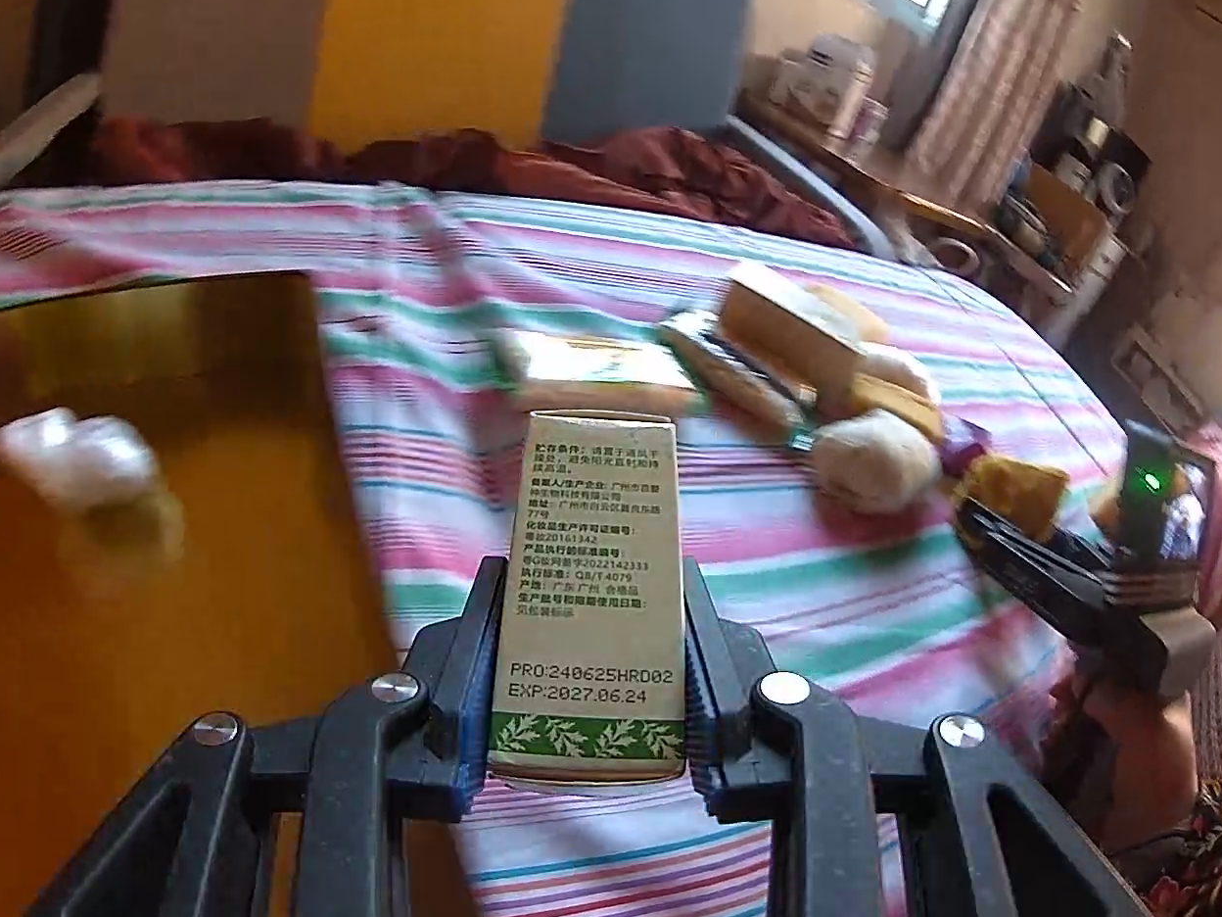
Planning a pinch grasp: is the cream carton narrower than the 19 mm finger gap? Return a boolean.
False
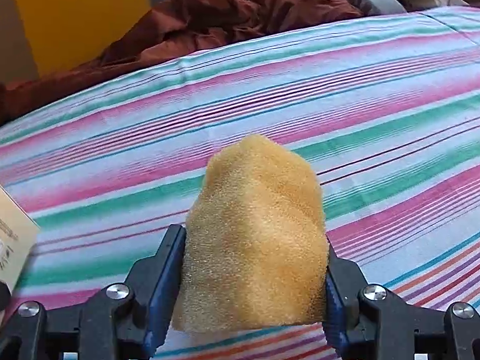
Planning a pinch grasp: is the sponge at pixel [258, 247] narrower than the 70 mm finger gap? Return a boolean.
True
